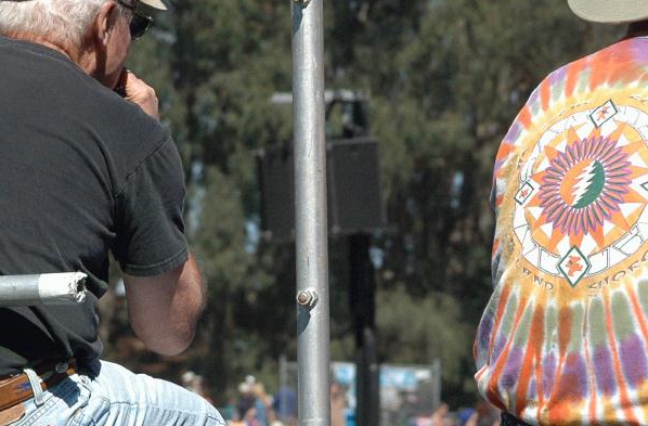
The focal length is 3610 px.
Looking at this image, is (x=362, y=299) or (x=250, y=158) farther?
(x=250, y=158)

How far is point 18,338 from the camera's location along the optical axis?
5604mm

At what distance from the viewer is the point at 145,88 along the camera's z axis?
22.0 ft

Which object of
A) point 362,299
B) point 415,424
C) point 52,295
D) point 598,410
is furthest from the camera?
point 415,424

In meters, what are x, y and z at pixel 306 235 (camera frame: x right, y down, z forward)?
(-0.02, 0.03, 4.59)

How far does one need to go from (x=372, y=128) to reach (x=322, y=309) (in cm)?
7451

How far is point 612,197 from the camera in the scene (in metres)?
5.51

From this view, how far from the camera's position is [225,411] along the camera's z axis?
62.5m

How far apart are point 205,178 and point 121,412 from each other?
228 ft

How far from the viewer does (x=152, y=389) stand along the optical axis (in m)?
5.91

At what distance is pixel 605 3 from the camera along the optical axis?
601cm

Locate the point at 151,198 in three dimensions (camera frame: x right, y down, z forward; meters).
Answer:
(-0.28, -0.02, 5.84)

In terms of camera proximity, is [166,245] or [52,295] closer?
[52,295]

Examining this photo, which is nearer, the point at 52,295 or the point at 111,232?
the point at 52,295

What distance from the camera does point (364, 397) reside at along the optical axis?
2621 cm

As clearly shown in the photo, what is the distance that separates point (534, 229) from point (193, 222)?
7069cm

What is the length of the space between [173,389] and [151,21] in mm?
773

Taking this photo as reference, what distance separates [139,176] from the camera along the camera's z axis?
5.83 meters

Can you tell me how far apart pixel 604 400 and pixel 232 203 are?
7001 centimetres

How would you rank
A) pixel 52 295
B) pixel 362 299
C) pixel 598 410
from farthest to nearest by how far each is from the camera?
pixel 362 299 > pixel 598 410 > pixel 52 295

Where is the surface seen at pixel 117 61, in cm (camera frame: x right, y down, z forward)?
(-36, -26, 621)

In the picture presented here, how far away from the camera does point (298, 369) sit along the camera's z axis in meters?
4.57

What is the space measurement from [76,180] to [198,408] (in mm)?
558
